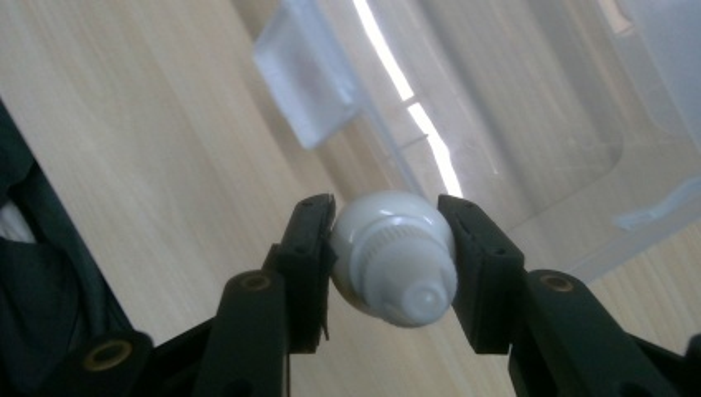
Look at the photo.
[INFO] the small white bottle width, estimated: 1.0 inches
